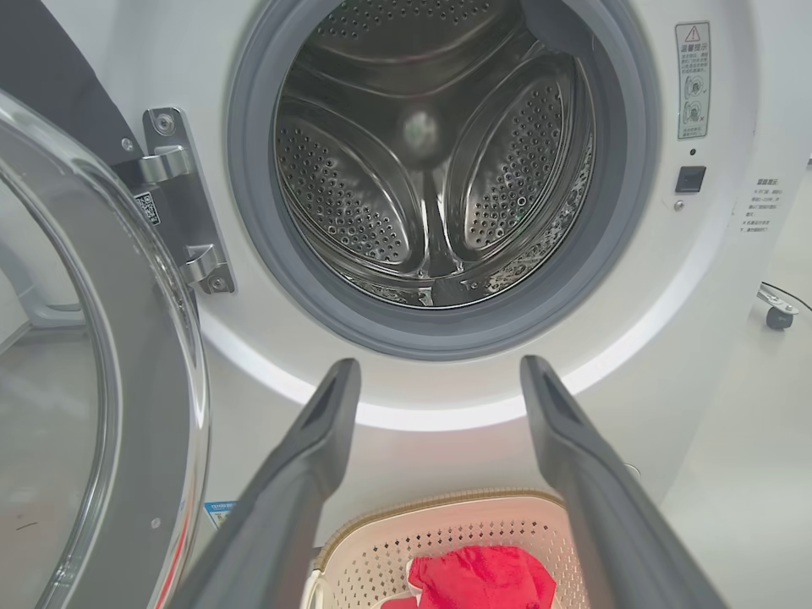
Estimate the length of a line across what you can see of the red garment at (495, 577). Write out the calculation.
Physical size ≈ 14.1 cm
Edges: (408, 577), (551, 577)
Size in the image = 551 − 408 = 143 px
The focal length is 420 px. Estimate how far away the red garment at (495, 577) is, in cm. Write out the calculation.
Depth = focal length × physical size ÷ size in the image = 420 × 14.1 ÷ 143 = 41.4 cm
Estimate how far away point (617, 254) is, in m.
0.355
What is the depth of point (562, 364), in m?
0.410
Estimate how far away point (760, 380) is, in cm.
80.5
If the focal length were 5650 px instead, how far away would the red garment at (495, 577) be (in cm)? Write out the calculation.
Depth = focal length × physical size ÷ size in the image = 5650 × 14.1 ÷ 143 = 557.1 cm
